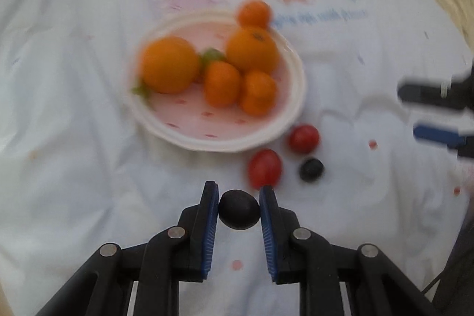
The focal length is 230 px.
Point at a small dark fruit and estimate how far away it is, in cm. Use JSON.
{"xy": [238, 210], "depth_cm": 11.0}
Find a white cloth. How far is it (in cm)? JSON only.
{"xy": [53, 118], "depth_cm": 17.7}
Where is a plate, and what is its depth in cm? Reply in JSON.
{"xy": [171, 133], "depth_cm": 19.6}
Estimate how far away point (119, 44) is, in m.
0.241
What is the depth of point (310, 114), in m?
0.242
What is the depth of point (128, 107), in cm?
20.8
